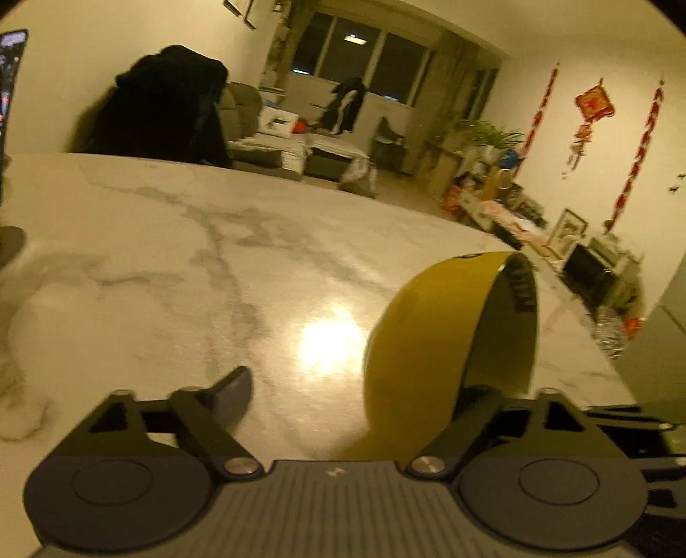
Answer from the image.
| pixel (x=329, y=75) z-depth | 14.1 ft. |
| pixel (x=293, y=219) range from camera | 1.3 ft. |
| pixel (x=364, y=94) camera depth | 11.8 ft. |
| pixel (x=417, y=245) observed depth | 1.4 ft. |
| pixel (x=495, y=358) depth estimate | 0.5 ft. |
| pixel (x=581, y=144) camera depth | 7.0 ft. |
